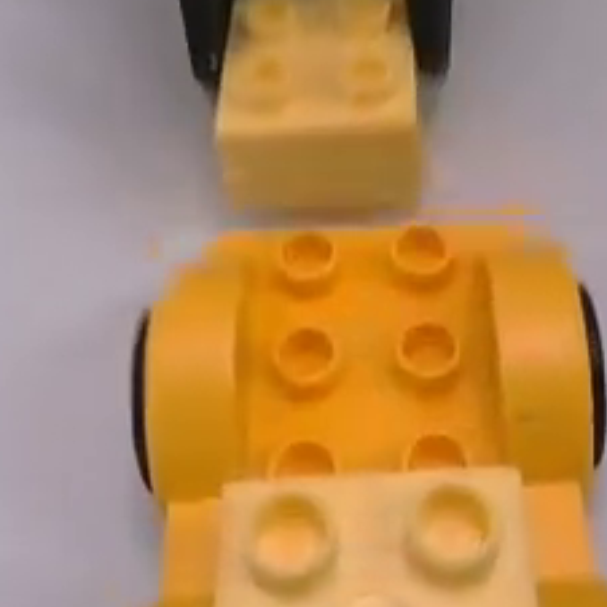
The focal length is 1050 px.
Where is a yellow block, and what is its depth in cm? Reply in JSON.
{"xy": [406, 347], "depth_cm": 14.2}
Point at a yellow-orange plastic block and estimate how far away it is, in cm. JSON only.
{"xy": [315, 130], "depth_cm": 16.8}
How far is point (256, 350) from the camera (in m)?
0.142
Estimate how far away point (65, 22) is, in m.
0.220
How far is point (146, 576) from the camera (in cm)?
14.5
